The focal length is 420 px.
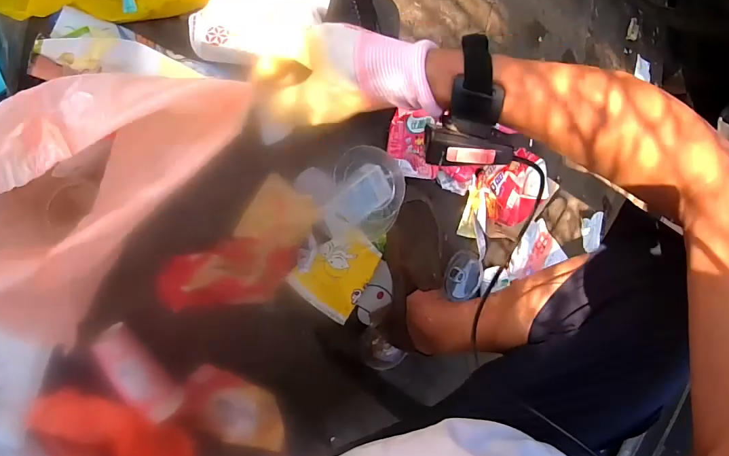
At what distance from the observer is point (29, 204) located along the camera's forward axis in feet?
1.146

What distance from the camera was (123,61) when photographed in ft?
1.312

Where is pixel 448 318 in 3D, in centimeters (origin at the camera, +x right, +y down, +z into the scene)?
(11.7, 12.1, 55.5)

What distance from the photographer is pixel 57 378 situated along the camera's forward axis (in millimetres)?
402

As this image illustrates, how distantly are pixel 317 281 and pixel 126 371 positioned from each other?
0.967ft

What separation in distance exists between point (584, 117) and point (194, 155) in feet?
0.929

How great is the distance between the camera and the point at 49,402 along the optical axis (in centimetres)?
39.2

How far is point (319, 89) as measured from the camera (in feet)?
0.978

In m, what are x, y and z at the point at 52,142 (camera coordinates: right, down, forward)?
(-0.205, -0.062, 0.219)

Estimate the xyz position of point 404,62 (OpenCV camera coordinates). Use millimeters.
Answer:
(32, -114, 276)

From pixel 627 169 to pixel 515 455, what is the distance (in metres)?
0.248

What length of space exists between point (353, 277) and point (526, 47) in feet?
1.868

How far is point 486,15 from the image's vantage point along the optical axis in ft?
2.227

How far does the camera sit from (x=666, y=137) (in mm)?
225

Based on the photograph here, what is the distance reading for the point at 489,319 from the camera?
19.16 inches

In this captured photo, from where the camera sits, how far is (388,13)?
597 mm
